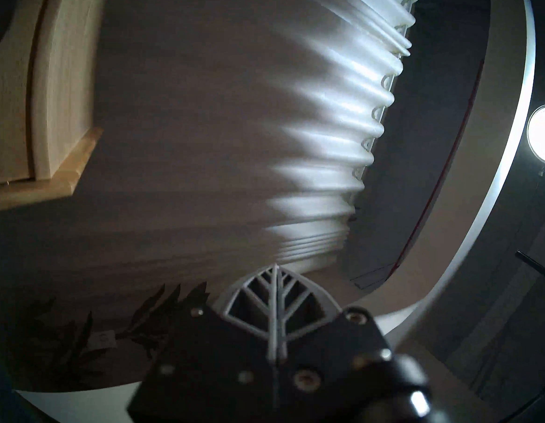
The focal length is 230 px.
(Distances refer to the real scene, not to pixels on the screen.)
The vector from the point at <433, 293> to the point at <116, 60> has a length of 1.864 metres.
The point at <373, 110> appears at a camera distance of 1.598 metres.
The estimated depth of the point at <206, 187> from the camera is 1.137 metres.
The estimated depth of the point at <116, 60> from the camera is 0.716 metres.
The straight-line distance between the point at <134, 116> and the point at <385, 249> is 3.136 metres.
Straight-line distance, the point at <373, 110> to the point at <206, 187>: 1.340 metres.
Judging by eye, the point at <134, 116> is 0.845 metres from the camera.
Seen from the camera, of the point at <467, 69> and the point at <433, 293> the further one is the point at <467, 69>.
